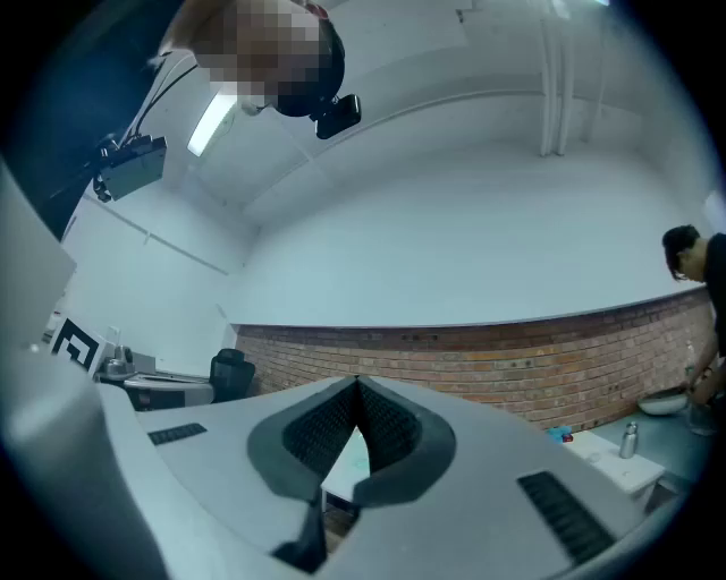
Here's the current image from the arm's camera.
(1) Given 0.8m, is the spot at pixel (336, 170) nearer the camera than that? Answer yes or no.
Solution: no
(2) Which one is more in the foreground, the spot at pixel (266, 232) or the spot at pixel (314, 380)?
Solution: the spot at pixel (314, 380)
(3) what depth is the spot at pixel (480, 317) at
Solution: ~0.77m
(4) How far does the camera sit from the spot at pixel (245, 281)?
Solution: ~2.20m
